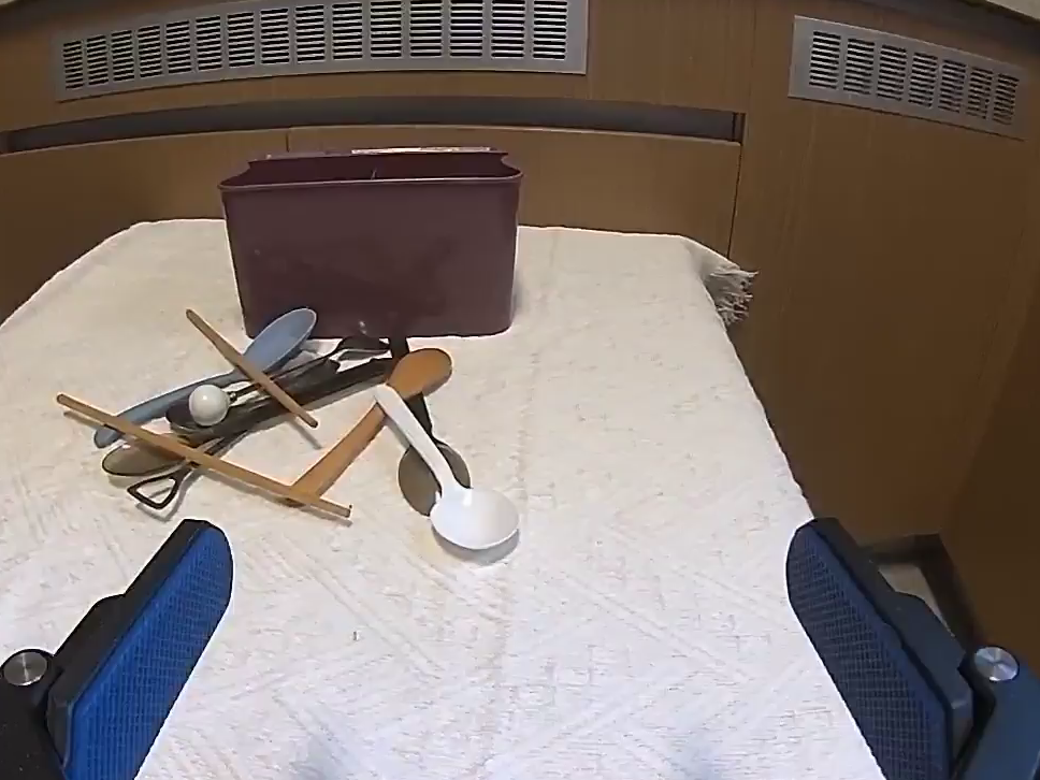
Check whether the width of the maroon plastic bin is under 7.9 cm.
no

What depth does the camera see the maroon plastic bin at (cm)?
39.5 cm

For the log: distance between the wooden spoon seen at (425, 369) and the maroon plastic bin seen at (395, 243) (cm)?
8.0 cm

